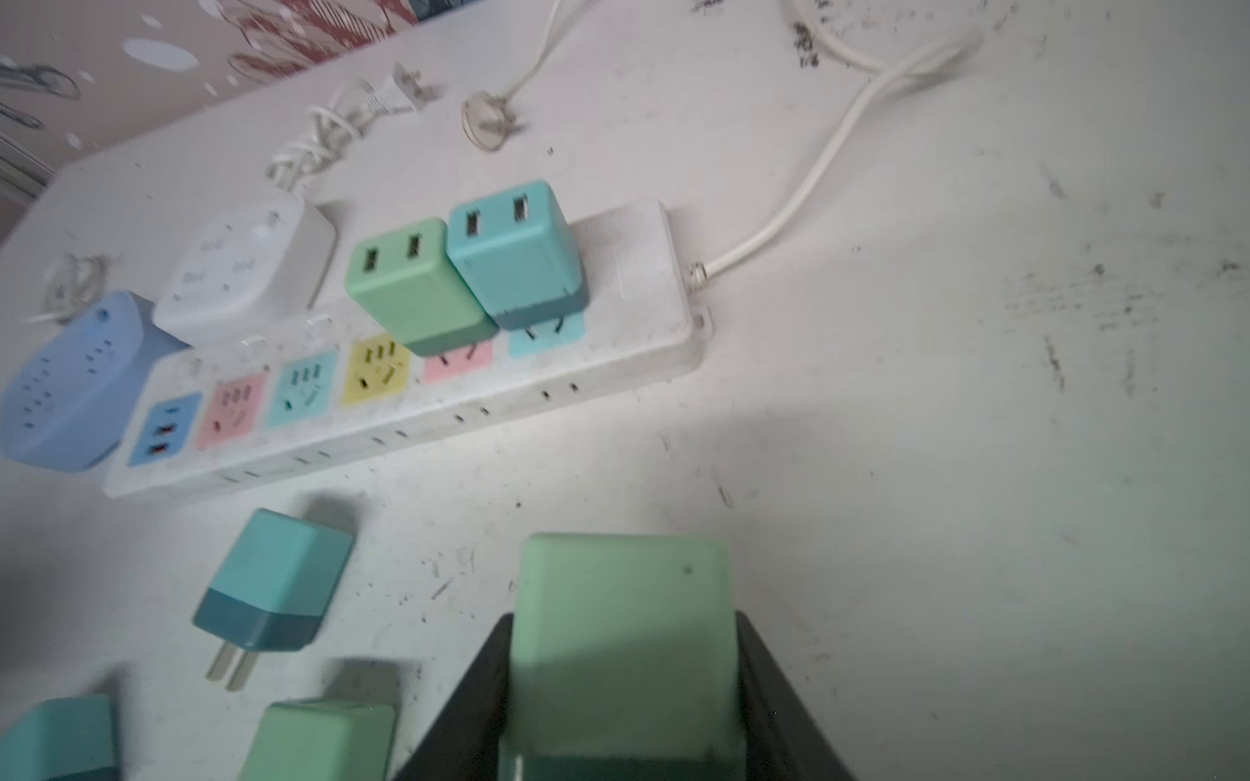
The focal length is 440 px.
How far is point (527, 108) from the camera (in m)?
0.322
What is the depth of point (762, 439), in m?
0.175
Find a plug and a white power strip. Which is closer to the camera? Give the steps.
Plug: pixel (275, 581), depth ≈ 17.5 cm
White power strip: pixel (310, 397), depth ≈ 20.8 cm
Depths: 17.5 < 20.8
Answer: plug
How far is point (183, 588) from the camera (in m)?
0.218
